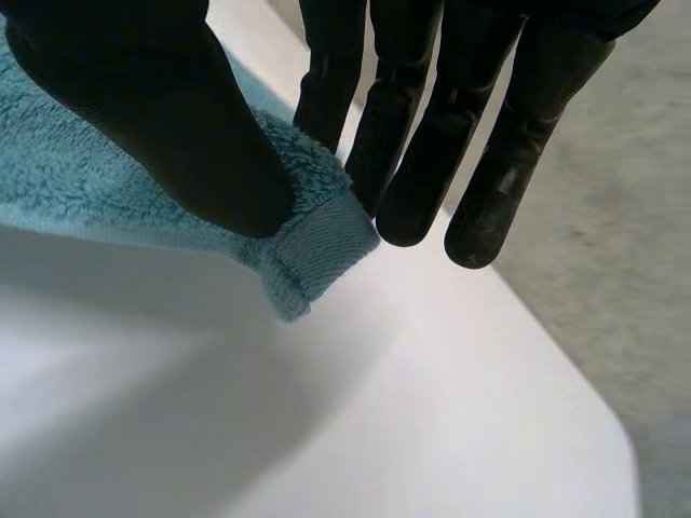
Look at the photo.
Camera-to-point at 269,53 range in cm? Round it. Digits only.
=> 57
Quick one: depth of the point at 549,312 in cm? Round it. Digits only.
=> 56
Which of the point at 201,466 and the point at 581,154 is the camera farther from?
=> point at 581,154
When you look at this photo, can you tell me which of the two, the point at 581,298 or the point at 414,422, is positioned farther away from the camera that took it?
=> point at 581,298
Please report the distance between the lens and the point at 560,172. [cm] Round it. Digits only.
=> 52
